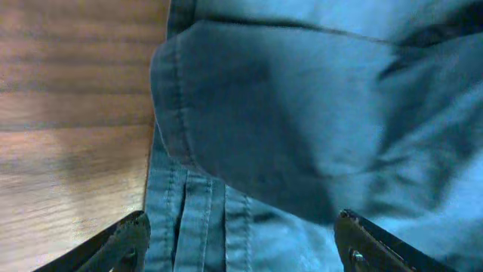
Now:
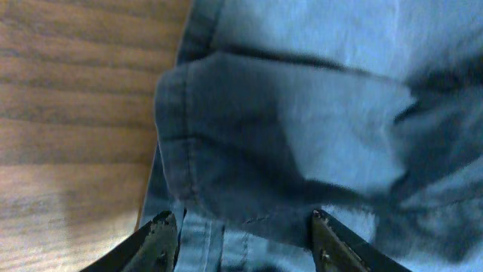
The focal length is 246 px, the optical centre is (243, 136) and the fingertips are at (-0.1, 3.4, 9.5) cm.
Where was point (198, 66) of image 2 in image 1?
[185, 36]
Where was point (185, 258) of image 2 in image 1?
[191, 205]
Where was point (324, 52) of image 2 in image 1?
[300, 14]
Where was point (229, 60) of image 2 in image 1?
[213, 28]
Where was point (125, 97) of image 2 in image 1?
[126, 67]
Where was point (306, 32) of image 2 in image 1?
out of view
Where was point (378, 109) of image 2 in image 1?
[359, 68]
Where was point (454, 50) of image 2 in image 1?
out of view
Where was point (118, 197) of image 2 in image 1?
[126, 154]
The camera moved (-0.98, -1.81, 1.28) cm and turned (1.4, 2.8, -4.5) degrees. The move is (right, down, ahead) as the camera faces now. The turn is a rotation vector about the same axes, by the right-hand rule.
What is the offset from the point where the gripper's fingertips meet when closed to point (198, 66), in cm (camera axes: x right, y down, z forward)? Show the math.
Same point in image 1: (185, 36)
Lens distortion: small
Without the rotation = (185, 36) rotated by (-1.4, -2.8, 4.5) degrees = (181, 37)
Parallax in y = 37 - 66 = -29 px
Pixels from centre = 37 - 136 = -99 px
Depth = (focal length × move down - pixels from centre × move ahead) / parallax = (246 × (-1.81) - (-99) × 1.28) / (-29) = (-445.26 - (-126.72)) / (-29) = -318.54 / (-29) = 11.0 cm
Right of the camera = (x - centre x) × depth / focal length = (198 - 243) × 11.0 / 246 = -2.0 cm
Down from the camera = (y - centre y) × depth / focal length = (66 - 136) × 11.0 / 246 = -3.1 cm
From the fingertips = (right, down, depth) - fingertips = (-2.0, -3.1, 11.0) - (-0.1, 3.4, 9.5) = (-1.9, -6.5, 1.5) cm
Between the fingers? no
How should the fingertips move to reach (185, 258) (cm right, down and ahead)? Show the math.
Same point in image 1: (191, 205)
Lens distortion: small
Without the rotation = (191, 205) rotated by (-1.4, -2.8, 4.5) degrees = (172, 208)
Parallax in y = 208 - 258 = -50 px
Pixels from centre = 208 - 136 = 72 px
Depth = (focal length × move down - pixels from centre × move ahead) / parallax = (246 × (-1.81) - 72 × 1.28) / (-50) = (-445.26 - 92.16) / (-50) = -537.42 / (-50) = 10.7 cm
Right of the camera = (x - centre x) × depth / focal length = (185 - 243) × 10.7 / 246 = -2.5 cm
Down from the camera = (y - centre y) × depth / focal length = (258 - 136) × 10.7 / 246 = 5.3 cm
From the fingertips = (right, down, depth) - fingertips = (-2.5, 5.3, 10.7) - (-0.1, 3.4, 9.5) = (-2.4, 1.9, 1.2) cm
Between the fingers? no
